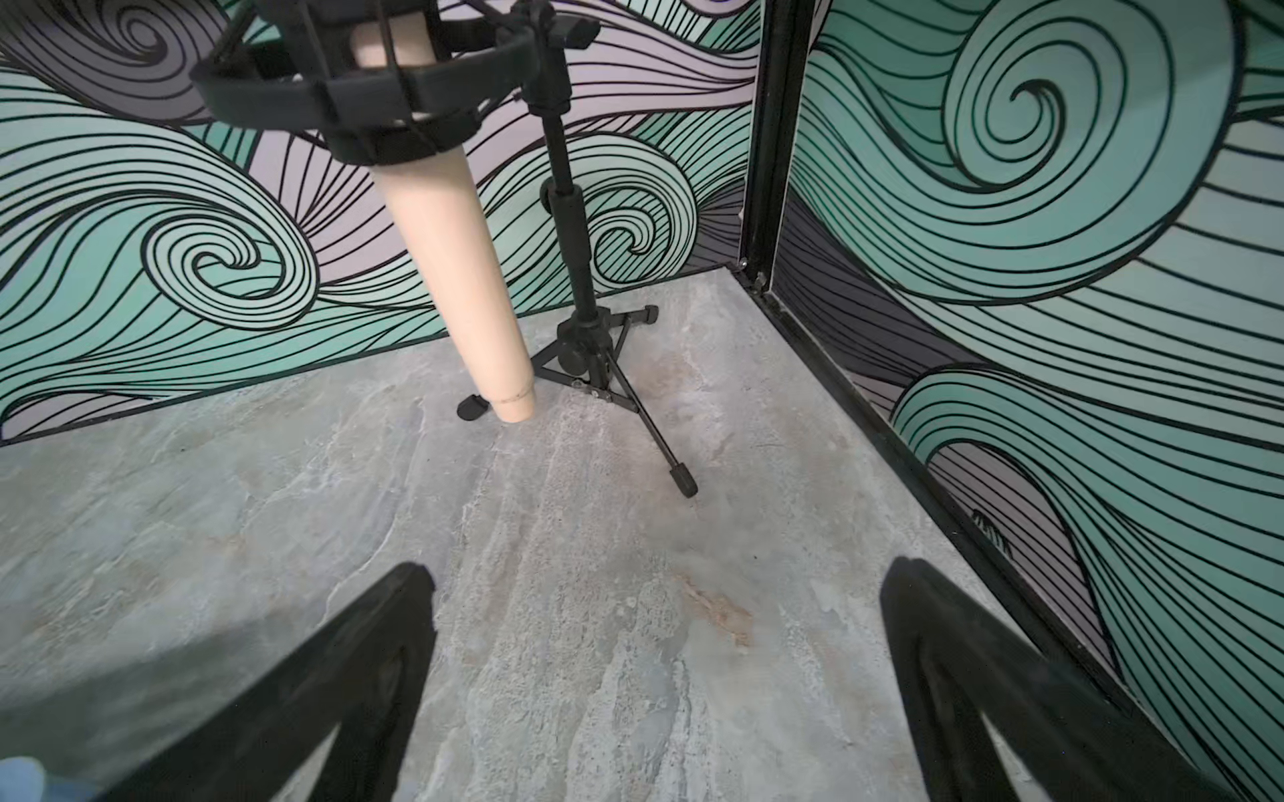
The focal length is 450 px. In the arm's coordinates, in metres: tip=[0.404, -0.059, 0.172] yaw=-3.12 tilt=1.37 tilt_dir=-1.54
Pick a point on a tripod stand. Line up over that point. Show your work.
Tripod stand: pixel (573, 254)
Spot straight below the gripper: below the image
Offset right in the image ≈ -0.052 m
Offset up in the image ≈ 0.234 m
Image right, in the arm's axes = (cos(yaw), sin(yaw)) = (cos(-3.12), sin(-3.12)) = (-1.000, -0.022)
Image up, in the arm's axes = (-sin(yaw), cos(yaw)) = (0.022, -1.000)
Move = offset right · image right + offset up · image up = -0.052 · (-1.000, -0.022) + 0.234 · (0.022, -1.000) = (0.057, -0.233) m
New position = tip + move = (0.404, -0.059) + (0.057, -0.233) = (0.461, -0.292) m
Length of the move = √(0.057² + (-0.233)²) = 0.240 m
Lined up before moving (within 0.02 m)? 0.240 ≥ 0.02, so no
